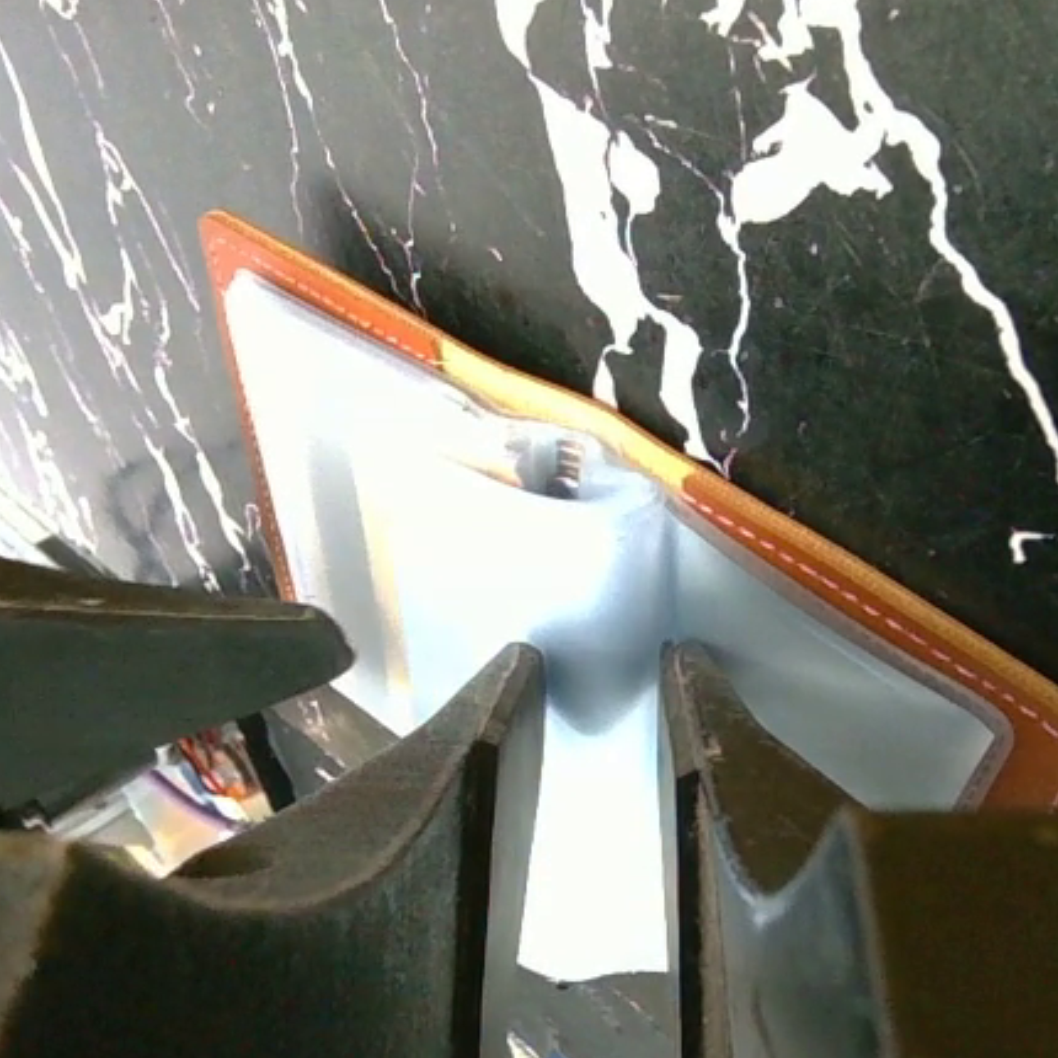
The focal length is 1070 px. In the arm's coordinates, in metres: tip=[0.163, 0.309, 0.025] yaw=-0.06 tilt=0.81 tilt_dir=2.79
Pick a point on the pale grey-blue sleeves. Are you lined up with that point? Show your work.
Pale grey-blue sleeves: pixel (453, 515)
Spot straight below the gripper: (602, 659)
Error right in the picture ≈ -0.027 m
Error up in the picture ≈ 0.012 m
Picture right, in the arm's axes = (cos(yaw), sin(yaw)) = (cos(-0.06), sin(-0.06)) = (0.998, -0.060)
Picture up, in the arm's axes = (-sin(yaw), cos(yaw)) = (0.060, 0.998)
Move = error right × picture right + error up × picture up = -0.027 × (0.998, -0.060) + 0.012 × (0.060, 0.998) = (-0.026, 0.014) m
Target = tip + move = (0.163, 0.309) + (-0.026, 0.014) = (0.137, 0.323) m
Distance to move = √((-0.026)² + 0.014²) = 0.030 m
Lined up (within 0.02 m)? 0.030 ≥ 0.02, so no
